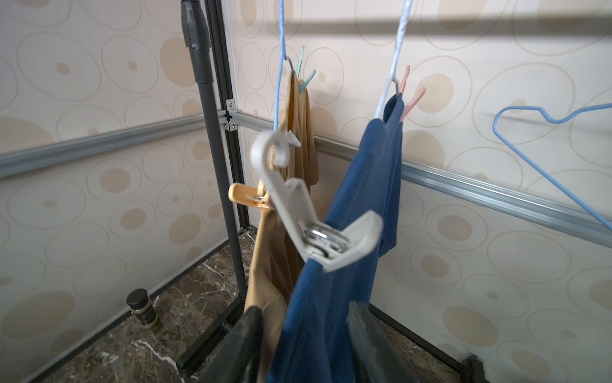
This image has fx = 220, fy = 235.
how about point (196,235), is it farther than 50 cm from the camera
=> yes
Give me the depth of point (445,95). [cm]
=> It's roughly 35.5 cm from the lens.
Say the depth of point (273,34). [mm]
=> About 498 mm from the camera.
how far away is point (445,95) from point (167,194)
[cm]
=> About 70.5 cm apart.
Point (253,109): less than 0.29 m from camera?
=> no
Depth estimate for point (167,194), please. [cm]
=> Looks like 63.0 cm.
